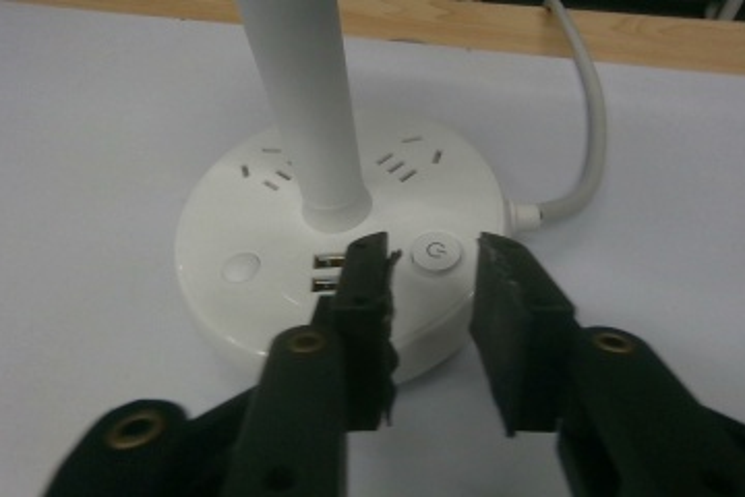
**Question:** Once the image is turned upside down by a half-turn rotation, is the small plain button seen at (x=241, y=270) on the right or left of the round power button seen at (x=437, y=253)?
**Answer:** Right

**Question:** A bar sliding in from the right side of the image would reach which one last, the round power button seen at (x=437, y=253) or the small plain button seen at (x=241, y=270)?
**Answer:** The small plain button

